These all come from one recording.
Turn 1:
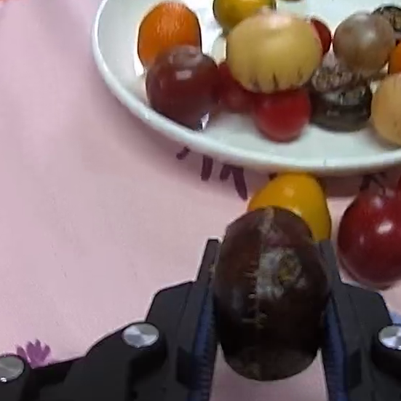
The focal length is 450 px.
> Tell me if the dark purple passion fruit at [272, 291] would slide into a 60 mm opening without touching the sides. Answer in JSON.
{"estimate": true}
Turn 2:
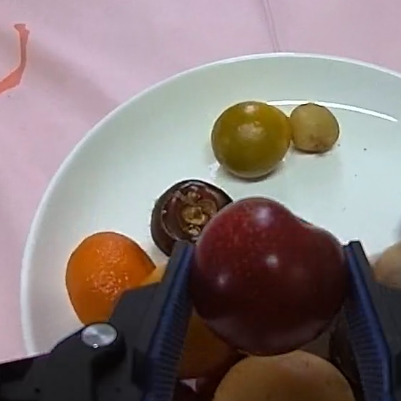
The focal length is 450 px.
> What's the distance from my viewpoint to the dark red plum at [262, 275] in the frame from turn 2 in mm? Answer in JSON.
{"estimate_mm": 96}
